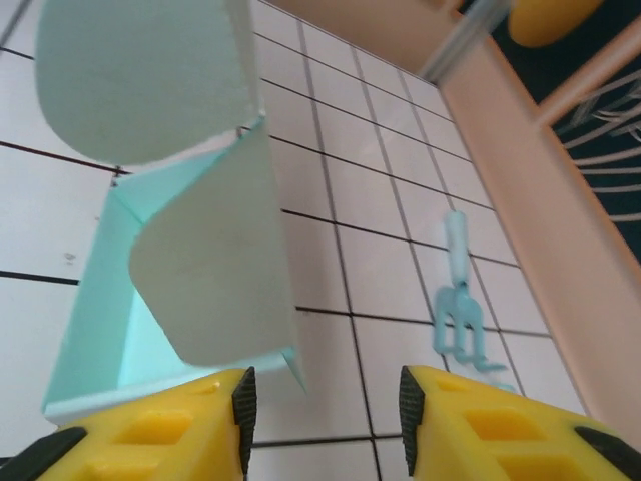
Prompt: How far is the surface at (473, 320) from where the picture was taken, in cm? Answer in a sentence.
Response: The surface at (473, 320) appears at a camera distance of 41.6 cm.

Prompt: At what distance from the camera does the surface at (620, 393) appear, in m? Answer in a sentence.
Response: The z-distance from the camera to the surface at (620, 393) is 0.441 m.

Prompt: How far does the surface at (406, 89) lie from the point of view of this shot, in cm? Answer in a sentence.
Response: In this image, the depth of the surface at (406, 89) is roughly 67.7 cm.

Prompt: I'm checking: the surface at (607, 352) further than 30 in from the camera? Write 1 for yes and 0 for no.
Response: 0

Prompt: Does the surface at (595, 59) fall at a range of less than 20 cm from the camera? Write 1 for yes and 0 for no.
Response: 0

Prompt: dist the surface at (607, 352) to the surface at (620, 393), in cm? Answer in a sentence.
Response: Taking depth into account, the surface at (607, 352) and the surface at (620, 393) are 4.5 cm apart.

